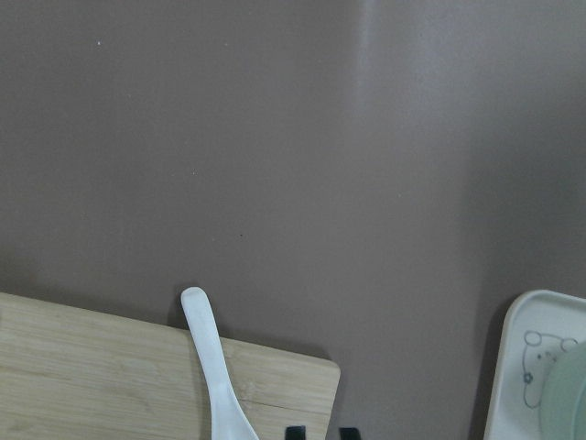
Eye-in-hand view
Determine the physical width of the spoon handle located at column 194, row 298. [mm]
Around 15mm, I'd say.
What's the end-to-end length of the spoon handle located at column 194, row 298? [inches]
Around 2.6in long.
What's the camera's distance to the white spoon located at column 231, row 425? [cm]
Roughly 27.6cm from the viewpoint.
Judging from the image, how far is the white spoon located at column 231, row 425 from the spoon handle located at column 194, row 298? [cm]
About 8.6cm.
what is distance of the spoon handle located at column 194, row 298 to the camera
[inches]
It's 11.0in away.
